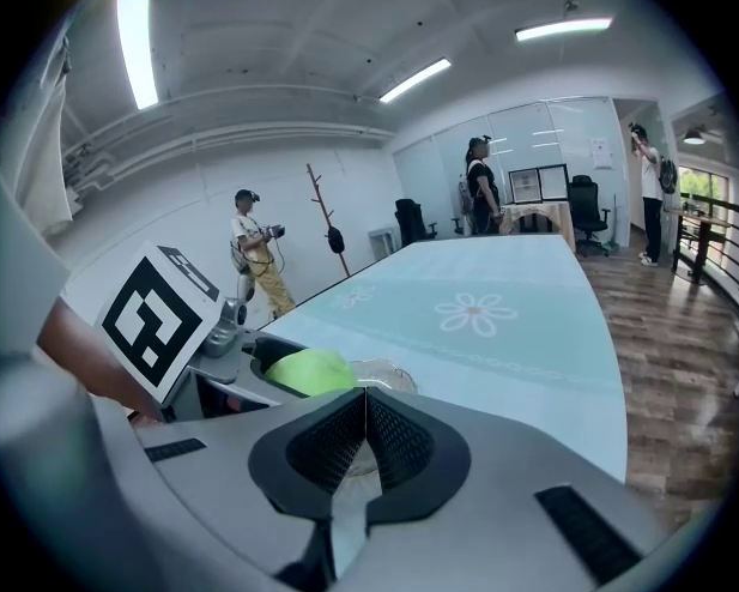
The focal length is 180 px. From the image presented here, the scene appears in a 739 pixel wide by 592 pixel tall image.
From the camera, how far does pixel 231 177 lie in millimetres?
1986

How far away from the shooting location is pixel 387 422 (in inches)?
3.24

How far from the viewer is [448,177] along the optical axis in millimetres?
3046

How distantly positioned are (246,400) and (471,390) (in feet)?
0.737

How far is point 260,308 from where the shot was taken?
8.187 feet

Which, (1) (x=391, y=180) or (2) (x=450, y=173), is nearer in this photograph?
(2) (x=450, y=173)

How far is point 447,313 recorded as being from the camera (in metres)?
0.344

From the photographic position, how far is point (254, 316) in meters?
2.448

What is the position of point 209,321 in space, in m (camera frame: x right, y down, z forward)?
(-0.090, 0.014, 0.082)

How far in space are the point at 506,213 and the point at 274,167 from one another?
3531mm

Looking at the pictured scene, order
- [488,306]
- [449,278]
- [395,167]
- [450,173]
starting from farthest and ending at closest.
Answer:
[395,167], [450,173], [449,278], [488,306]

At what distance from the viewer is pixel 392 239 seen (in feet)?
11.291

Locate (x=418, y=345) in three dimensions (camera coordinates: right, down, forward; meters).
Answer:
(0.082, 0.083, 0.291)

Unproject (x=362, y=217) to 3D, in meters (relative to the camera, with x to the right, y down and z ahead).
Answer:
(-0.144, -1.556, 3.420)

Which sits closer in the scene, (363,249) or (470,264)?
(470,264)

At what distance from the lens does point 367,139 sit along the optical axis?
3.221 m

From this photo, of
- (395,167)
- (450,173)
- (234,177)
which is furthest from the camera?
(395,167)

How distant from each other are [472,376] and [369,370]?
5.43 inches

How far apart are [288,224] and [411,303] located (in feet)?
9.312

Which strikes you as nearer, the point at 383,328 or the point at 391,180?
the point at 383,328

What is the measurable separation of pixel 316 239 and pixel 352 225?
78.7 cm

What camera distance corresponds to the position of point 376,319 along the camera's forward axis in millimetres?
412

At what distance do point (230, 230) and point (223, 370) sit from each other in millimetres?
2936
